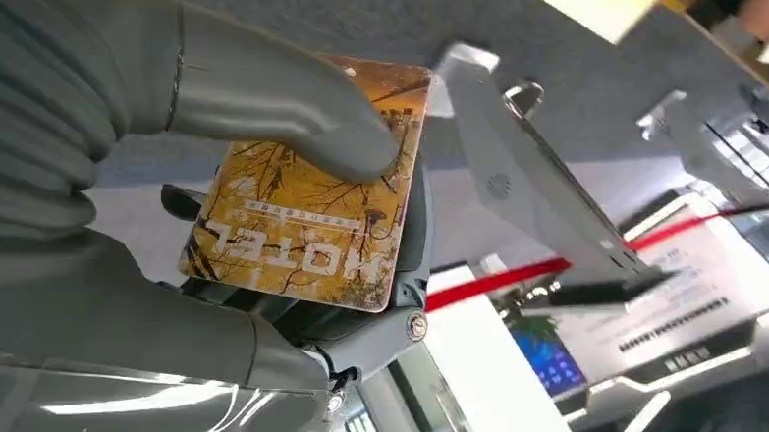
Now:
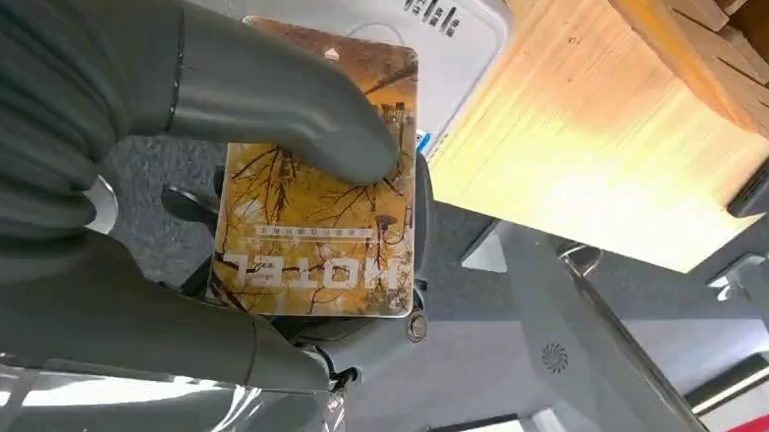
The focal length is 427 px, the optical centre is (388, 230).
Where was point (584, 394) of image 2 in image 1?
[526, 215]
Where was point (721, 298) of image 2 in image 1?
[646, 137]
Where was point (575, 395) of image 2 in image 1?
[518, 217]
